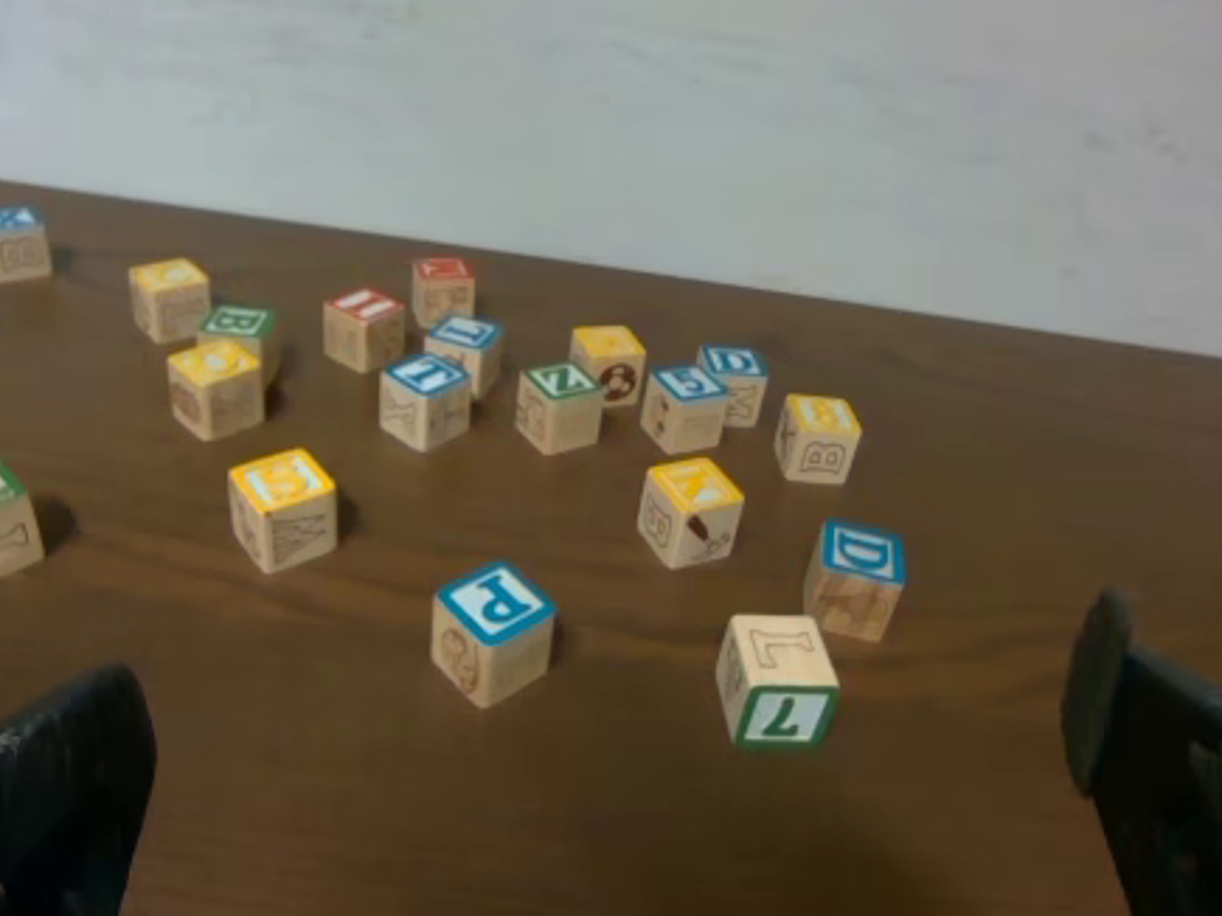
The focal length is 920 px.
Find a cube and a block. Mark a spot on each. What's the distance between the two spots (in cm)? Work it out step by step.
Cube: at (773, 667), depth: about 29.0 cm
Block: at (493, 611), depth: about 29.6 cm
Difference in the image plane: about 9.2 cm
Depth difference = 29.6 - 29.0 = 0.6 cm
Distance = sqrt(difference in the image plane^2 + depth difference^2) = sqrt(9.2^2 + 0.6^2) = 9.2 cm
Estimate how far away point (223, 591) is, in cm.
32.6
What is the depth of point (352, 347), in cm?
45.9
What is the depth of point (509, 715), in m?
0.30
